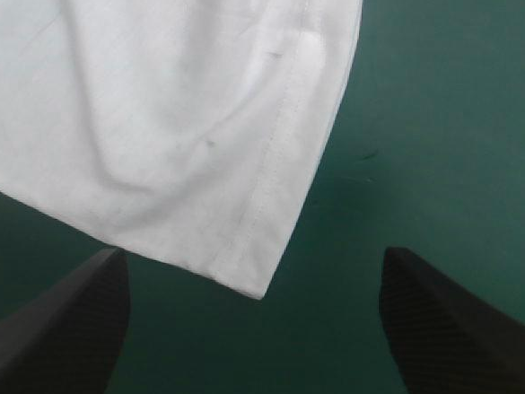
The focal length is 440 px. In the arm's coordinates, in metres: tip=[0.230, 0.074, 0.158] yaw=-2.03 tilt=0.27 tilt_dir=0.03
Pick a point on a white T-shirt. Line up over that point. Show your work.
White T-shirt: pixel (153, 107)
Going straight down, the gripper lands at: (272, 211)
Gap right in the image ≈ -0.057 m
Gap up in the image ≈ 0.047 m
Image right, in the arm's axes = (cos(yaw), sin(yaw)) = (cos(-2.03), sin(-2.03)) = (-0.443, -0.896)
Image up, in the arm's axes = (-sin(yaw), cos(yaw)) = (0.896, -0.443)
Move = gap right × image right + gap up × image up = -0.057 × (-0.443, -0.896) + 0.047 × (0.896, -0.443) = (0.067, 0.030) m
Goal = tip + move = (0.230, 0.074) + (0.067, 0.030) = (0.297, 0.104) m
Length of the move = √(0.067² + 0.030²) = 0.073 m
Lined up already (within 0.02 m)? 0.073 ≥ 0.02, so no
